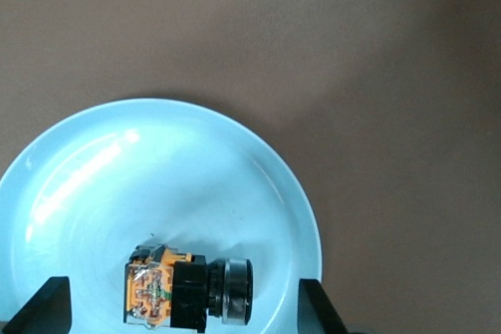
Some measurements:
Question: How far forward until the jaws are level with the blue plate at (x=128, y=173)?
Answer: 5.4 cm

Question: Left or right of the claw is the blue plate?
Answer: left

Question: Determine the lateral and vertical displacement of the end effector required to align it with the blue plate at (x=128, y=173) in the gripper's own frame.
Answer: 3.4 cm left, then 4.7 cm up

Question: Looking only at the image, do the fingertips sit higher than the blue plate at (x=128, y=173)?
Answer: no

